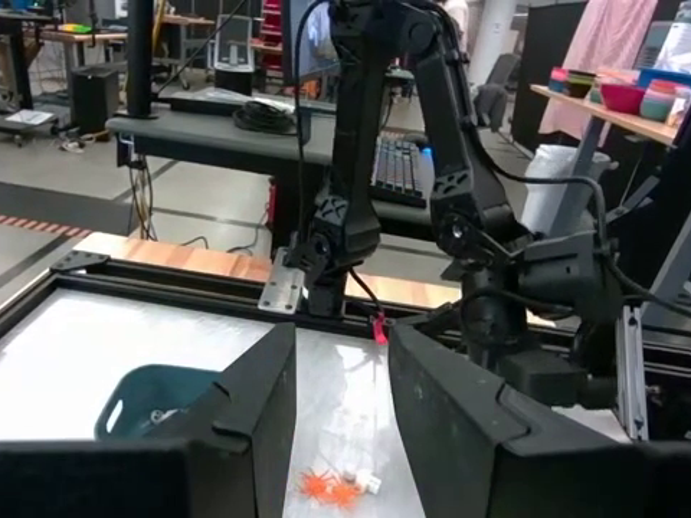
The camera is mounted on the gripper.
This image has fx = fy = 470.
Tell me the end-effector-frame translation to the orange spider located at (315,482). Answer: right: 0.1 cm, down: 27.0 cm and forward: 22.6 cm
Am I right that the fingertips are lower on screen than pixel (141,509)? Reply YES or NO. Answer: NO
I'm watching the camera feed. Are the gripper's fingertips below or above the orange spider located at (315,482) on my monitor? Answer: above
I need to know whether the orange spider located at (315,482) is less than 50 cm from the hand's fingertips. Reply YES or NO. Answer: YES
